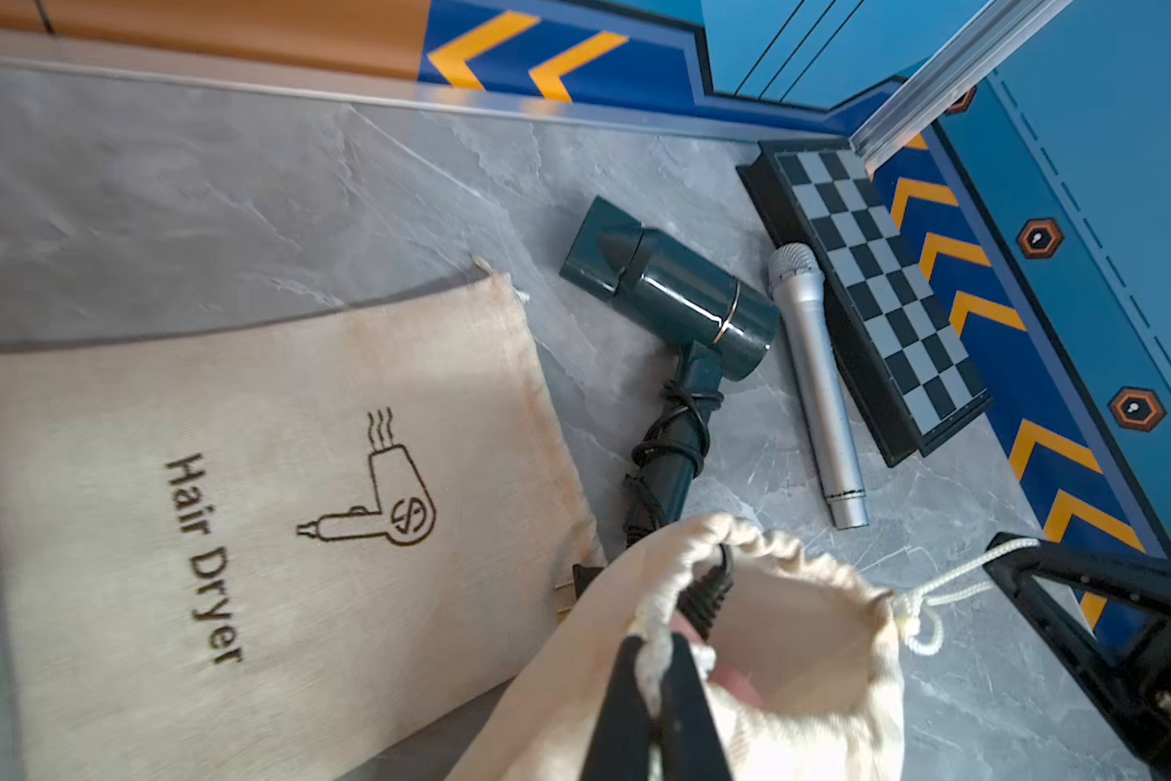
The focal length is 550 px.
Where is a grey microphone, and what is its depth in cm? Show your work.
Position in the image: (796, 279)
Endpoints: (789, 244), (843, 528)
Apparent size = √((843 - 789)² + (528 - 244)²) = 289 px
Real size ≈ 23.1 cm
Distance = focal length · real size / apparent size = 550 · 23.1 / 289 = 44.0 cm
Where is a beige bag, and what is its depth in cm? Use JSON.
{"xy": [291, 517], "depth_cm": 26.8}
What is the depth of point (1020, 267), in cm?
64.8
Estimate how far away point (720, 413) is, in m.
0.434
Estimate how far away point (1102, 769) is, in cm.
49.5
